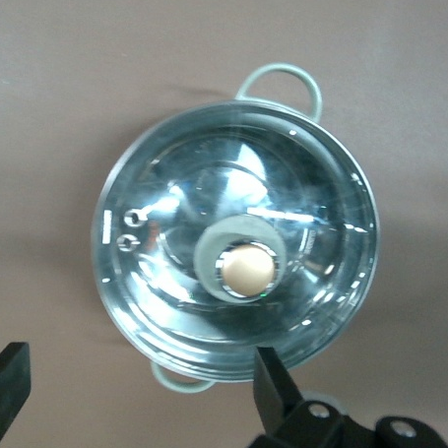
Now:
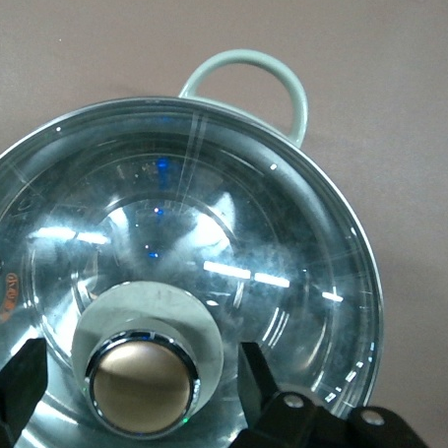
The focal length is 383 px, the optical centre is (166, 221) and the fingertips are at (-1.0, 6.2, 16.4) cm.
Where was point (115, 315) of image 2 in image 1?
[223, 237]
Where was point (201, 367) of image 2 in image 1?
[278, 259]
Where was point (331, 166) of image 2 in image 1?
[333, 129]
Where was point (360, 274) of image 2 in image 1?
[363, 206]
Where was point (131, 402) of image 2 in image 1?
[243, 279]
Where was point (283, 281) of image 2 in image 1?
[307, 216]
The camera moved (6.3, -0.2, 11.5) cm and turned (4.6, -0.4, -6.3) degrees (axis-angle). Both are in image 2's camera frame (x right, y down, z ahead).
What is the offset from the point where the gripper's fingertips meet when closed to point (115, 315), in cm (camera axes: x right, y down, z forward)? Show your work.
In image 1: (223, 237)
Lens distortion: small
With the camera's turn undone = (223, 237) rotated by (-4.6, 0.4, 6.3) degrees = (222, 274)
Parallax in x = 222 - 115 = 107 px
Pixels from centre = 222 - 166 = 56 px
Depth = (focal length * move right - pixels from centre * move ahead) / parallax = (383 * 6.3 - 56 * 11.5) / 107 = (2412.9 - 644) / 107 = 1768.9 / 107 = 16.5 cm
Right of the camera = (x - centre x) * depth / focal length = (115 - 166) * 16.5 / 383 = -2.2 cm
Down from the camera = (y - centre y) * depth / focal length = (315 - 221) * 16.5 / 383 = 4.0 cm
Offset = (right, down, depth) - fingertips = (-2.2, 4.0, 16.5) - (-1.0, 6.2, 16.4) = (-1.2, -2.2, 0.1) cm
Between the fingers? no
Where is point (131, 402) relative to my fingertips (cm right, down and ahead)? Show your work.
In image 1: (243, 279)
Lens distortion: small
With the camera's turn undone = (243, 279) rotated by (-4.6, 0.4, 6.3) degrees = (238, 319)
Parallax in x = 238 - 131 = 107 px
Pixels from centre = 238 - 166 = 72 px
Depth = (focal length * move right - pixels from centre * move ahead) / parallax = (383 * 6.3 - 72 * 11.5) / 107 = (2412.9 - 828) / 107 = 1584.9 / 107 = 14.8 cm
Right of the camera = (x - centre x) * depth / focal length = (131 - 166) * 14.8 / 383 = -1.4 cm
Down from the camera = (y - centre y) * depth / focal length = (402 - 221) * 14.8 / 383 = 7.0 cm
Offset = (right, down, depth) - fingertips = (-1.4, 7.0, 14.8) - (-1.0, 6.2, 16.4) = (-0.4, 0.8, -1.6) cm
Between the fingers? yes
